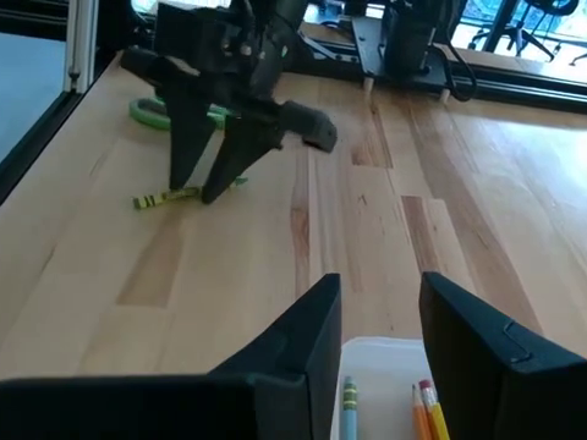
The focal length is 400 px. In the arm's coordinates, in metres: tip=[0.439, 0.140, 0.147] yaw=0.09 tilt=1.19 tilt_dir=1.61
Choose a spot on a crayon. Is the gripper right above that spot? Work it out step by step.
Crayon: at (164, 197)
Going straight down, the gripper lands: below the image
Offset right in the image: about -0.136 m
Offset up in the image: about 0.177 m
Image right, in the arm's axes = (cos(yaw), sin(yaw)) = (cos(0.09), sin(0.09)) = (0.996, 0.090)
Image up, in the arm's axes = (-sin(yaw), cos(yaw)) = (-0.090, 0.996)
Move = offset right * image right + offset up * image up = -0.136 * (0.996, 0.090) + 0.177 * (-0.090, 0.996) = (-0.151, 0.164) m
Target = tip + move = (0.439, 0.140) + (-0.151, 0.164) = (0.288, 0.304) m
Length of the move = sqrt((-0.151)^2 + 0.164^2) = 0.223 m
Lined up (within 0.02 m)? 0.223 >= 0.02, so no
